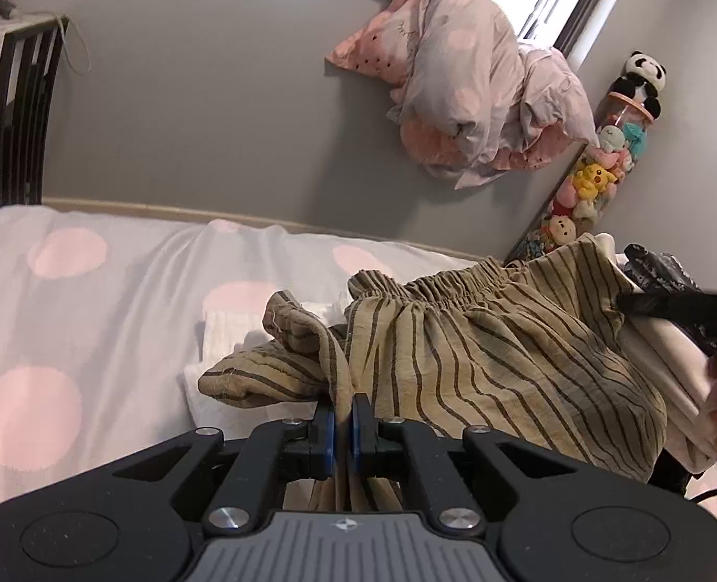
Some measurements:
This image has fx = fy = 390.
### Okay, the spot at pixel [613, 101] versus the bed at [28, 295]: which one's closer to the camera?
The bed at [28, 295].

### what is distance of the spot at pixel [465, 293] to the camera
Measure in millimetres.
241 mm.

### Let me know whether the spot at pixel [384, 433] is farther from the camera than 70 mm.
Yes.

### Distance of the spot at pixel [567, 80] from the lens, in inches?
45.8 in.

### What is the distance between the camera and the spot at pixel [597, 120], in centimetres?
152.0 cm.

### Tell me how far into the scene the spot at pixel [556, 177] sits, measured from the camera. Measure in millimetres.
1678 mm.

